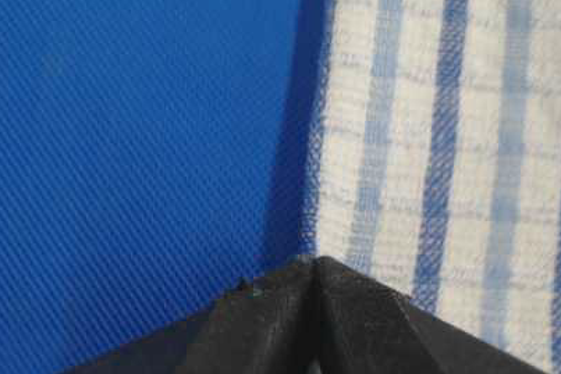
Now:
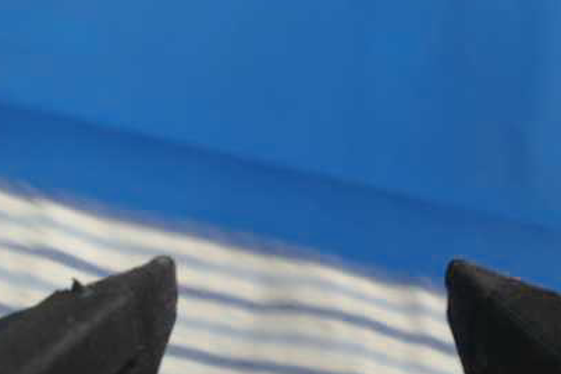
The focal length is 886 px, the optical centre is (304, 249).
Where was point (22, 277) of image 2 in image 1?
out of view
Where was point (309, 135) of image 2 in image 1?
out of view
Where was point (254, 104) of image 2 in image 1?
out of view
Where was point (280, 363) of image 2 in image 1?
out of view
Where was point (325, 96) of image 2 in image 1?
out of view
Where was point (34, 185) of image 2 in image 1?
out of view
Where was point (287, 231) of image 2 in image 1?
out of view
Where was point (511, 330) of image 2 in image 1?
on the gripper
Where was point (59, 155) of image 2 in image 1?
out of view
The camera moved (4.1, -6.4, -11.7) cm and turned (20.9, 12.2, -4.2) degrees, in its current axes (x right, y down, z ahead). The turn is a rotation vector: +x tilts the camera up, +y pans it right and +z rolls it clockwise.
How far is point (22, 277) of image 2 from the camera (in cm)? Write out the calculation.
Match in image 1: out of view, so can't triangulate
Depth ≈ 32.2 cm
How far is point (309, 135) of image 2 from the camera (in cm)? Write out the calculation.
Match in image 1: out of view, so can't triangulate
Depth ≈ 38.4 cm
